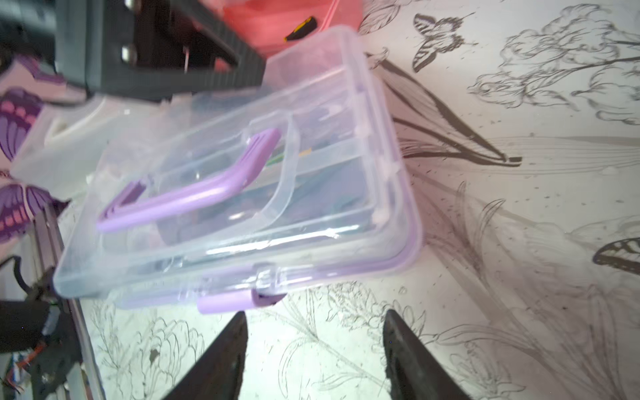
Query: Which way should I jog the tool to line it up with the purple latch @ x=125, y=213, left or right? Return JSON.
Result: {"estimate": "left"}
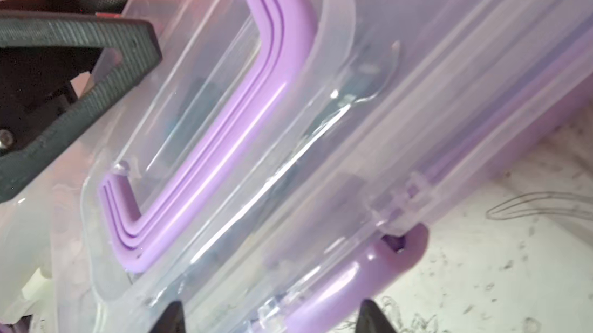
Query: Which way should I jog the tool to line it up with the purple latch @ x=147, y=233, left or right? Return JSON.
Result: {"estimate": "left"}
